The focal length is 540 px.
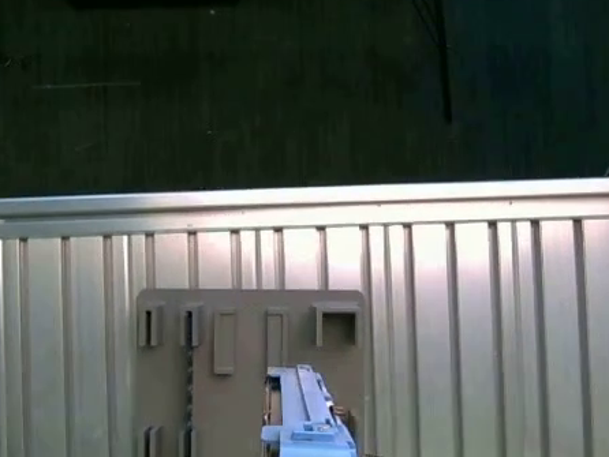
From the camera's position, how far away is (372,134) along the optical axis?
4.414 ft

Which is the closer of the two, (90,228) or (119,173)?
(90,228)

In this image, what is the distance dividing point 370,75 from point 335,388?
1.028 m

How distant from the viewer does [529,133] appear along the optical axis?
4.536 ft

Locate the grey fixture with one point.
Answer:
(232, 347)

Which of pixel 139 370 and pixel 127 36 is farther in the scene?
pixel 127 36

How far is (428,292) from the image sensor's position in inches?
19.86

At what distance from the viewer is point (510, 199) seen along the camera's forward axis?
517 mm

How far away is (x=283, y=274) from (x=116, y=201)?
168mm

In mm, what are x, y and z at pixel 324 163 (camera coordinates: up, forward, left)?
(156, 1329, -46)

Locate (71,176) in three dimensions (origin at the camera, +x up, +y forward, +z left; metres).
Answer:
(0.126, 1.287, 0.564)

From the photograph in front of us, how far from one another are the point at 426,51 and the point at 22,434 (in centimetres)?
123.7

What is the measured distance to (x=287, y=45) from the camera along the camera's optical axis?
1.355 metres

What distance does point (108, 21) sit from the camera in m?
1.333

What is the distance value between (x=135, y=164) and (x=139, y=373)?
91.2 cm

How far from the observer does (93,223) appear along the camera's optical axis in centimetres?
49.0

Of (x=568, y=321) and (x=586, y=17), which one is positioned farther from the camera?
(x=586, y=17)

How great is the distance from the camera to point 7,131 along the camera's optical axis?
128.9 centimetres
